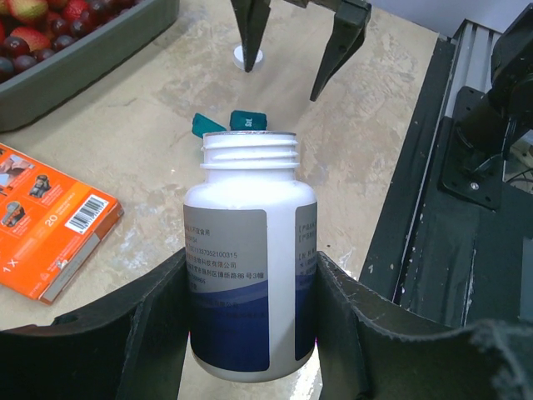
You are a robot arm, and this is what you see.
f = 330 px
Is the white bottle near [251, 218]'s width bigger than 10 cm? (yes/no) no
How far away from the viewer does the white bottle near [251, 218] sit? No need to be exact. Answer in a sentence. From the look of it, the white bottle near [251, 218] is 10 cm from the camera.
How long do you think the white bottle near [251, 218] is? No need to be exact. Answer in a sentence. In the real world, the longest dimension of the white bottle near [251, 218] is about 8 cm.
